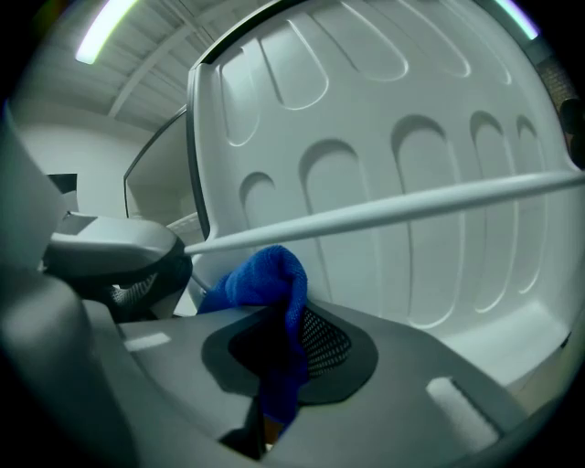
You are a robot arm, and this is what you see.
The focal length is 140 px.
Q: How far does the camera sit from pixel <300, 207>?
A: 96 mm
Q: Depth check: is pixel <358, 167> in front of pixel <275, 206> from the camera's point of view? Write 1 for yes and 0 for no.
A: 1
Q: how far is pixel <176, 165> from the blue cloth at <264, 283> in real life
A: 476 mm
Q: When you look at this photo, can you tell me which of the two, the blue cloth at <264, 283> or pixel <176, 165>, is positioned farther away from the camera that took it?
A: pixel <176, 165>
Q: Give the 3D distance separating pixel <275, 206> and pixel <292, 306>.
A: 76 mm
